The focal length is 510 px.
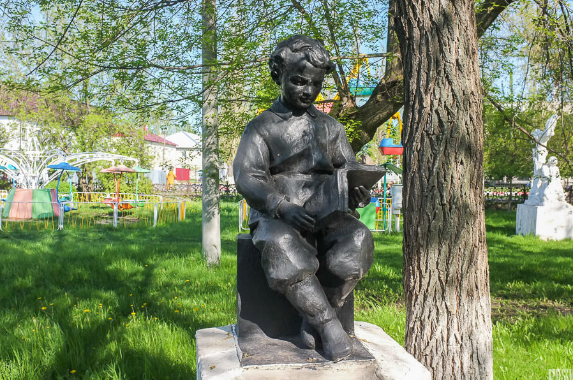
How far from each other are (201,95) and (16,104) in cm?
1866

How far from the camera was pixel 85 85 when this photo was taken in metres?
5.41

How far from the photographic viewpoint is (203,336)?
2808 millimetres

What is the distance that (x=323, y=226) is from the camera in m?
2.41

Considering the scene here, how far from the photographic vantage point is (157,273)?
710cm

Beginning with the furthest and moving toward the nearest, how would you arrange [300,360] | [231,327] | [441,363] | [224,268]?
1. [224,268]
2. [441,363]
3. [231,327]
4. [300,360]

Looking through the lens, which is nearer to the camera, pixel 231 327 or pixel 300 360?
pixel 300 360

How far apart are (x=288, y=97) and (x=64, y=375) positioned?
2.75m

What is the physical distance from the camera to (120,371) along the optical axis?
3672mm

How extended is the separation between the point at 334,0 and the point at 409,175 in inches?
109

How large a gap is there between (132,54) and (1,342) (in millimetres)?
2997

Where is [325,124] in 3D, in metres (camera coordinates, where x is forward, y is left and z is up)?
(2.61, -0.20, 0.33)

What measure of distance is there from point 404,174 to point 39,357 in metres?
3.08

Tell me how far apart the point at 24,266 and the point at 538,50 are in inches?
281

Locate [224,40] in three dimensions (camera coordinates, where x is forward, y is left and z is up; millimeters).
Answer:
(5587, 682, 1640)

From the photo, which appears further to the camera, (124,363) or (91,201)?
(91,201)

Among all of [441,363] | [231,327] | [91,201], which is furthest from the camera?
[91,201]

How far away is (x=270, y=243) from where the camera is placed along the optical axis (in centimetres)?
224

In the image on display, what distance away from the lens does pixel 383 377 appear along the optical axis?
2.24 m

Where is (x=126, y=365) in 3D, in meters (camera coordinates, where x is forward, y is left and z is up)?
(3.85, 1.20, -1.31)

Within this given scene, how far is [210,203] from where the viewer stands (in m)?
8.01

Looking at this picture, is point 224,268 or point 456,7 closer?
point 456,7

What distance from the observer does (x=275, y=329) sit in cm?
257
